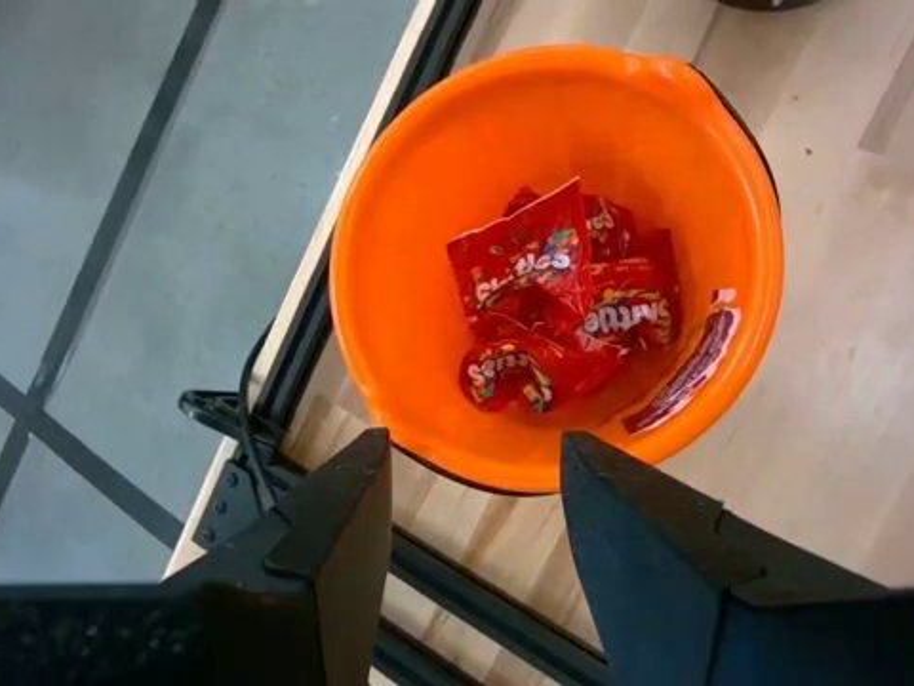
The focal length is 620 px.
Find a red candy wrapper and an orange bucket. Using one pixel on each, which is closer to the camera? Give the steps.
Red candy wrapper: at (520, 260), depth ~ 29.5 cm
Orange bucket: at (551, 115), depth ~ 25.9 cm
Compare the depths: 25.9 < 29.5
Closer to the camera: orange bucket
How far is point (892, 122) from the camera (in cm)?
30.8
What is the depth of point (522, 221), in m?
0.299
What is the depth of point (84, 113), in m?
1.649
